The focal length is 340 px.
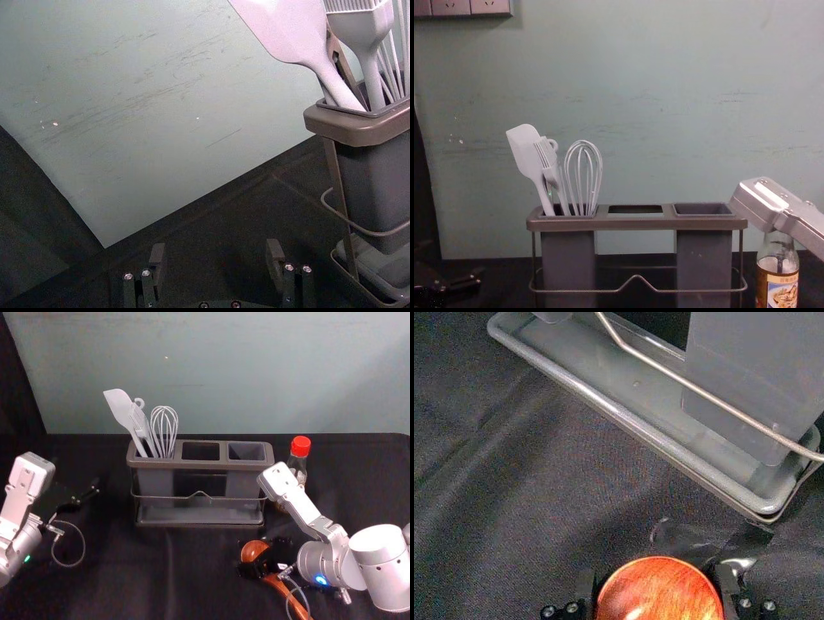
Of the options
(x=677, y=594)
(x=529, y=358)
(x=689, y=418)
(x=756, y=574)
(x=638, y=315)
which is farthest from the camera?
(x=638, y=315)

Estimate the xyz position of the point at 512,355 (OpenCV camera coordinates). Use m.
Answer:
(-0.080, -0.083, 0.257)

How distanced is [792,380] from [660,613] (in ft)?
0.391

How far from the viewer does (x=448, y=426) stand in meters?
0.239

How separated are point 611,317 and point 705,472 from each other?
13.3cm

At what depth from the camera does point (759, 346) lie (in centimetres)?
11.5

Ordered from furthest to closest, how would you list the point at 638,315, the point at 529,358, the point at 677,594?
the point at 638,315 > the point at 529,358 > the point at 677,594

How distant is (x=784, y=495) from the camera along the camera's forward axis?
179mm

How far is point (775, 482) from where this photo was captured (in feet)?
0.606

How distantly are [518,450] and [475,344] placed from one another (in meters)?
0.102

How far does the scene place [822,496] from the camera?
0.199 m

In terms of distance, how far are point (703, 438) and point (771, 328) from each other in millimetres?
102

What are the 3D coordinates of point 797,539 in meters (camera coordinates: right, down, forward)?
(0.102, 0.042, 0.191)

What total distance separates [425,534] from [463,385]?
0.109 meters

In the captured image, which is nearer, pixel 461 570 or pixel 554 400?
pixel 461 570

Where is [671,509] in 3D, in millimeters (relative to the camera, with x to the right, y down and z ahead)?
(32, 26, 204)

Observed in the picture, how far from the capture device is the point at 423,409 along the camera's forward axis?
0.245m

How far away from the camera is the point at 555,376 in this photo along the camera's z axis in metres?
0.230

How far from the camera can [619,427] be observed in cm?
22.5

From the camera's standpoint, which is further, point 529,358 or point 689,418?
point 529,358

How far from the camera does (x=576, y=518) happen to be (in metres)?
0.207

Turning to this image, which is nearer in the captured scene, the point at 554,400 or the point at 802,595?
the point at 802,595

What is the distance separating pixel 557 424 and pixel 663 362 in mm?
84
